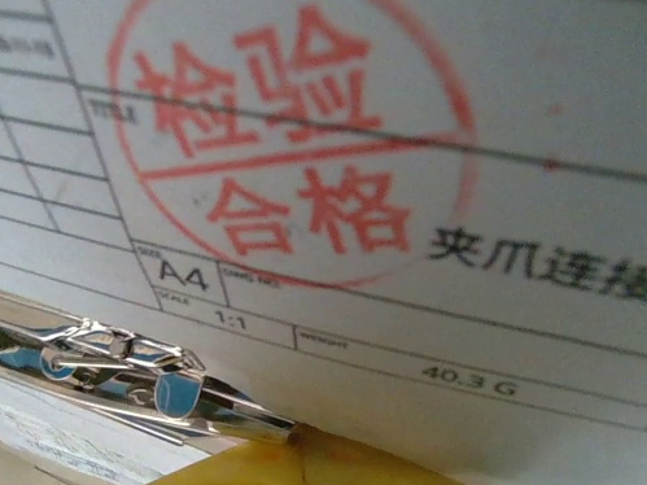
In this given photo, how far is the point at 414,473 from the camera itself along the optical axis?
70 millimetres

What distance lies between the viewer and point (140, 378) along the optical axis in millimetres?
90

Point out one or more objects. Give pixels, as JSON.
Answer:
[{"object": "red-stamped sheet", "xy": [407, 213]}]

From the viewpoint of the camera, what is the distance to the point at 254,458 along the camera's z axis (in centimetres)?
7.3

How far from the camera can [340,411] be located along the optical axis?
0.069 m

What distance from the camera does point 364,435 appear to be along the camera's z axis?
0.073 metres

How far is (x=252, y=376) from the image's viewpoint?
69 mm

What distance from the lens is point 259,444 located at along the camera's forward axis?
0.079 metres

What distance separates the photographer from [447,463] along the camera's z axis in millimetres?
72
